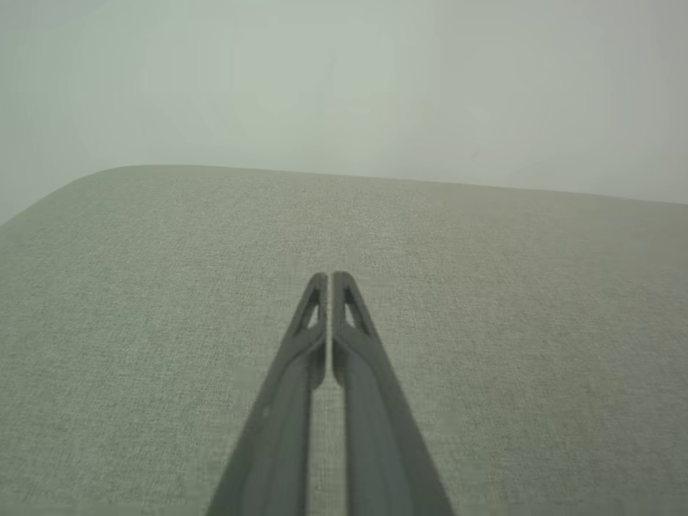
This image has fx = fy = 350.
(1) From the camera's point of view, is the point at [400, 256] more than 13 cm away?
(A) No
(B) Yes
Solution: B
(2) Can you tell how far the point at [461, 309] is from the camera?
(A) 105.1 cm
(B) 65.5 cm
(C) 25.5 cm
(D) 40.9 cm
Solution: C
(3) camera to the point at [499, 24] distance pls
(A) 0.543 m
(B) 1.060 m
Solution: A
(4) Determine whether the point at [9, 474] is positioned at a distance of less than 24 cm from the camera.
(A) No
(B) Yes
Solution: B
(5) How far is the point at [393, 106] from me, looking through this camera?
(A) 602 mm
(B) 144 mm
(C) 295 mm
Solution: A
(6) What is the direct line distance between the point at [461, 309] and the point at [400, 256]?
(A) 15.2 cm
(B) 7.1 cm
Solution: B
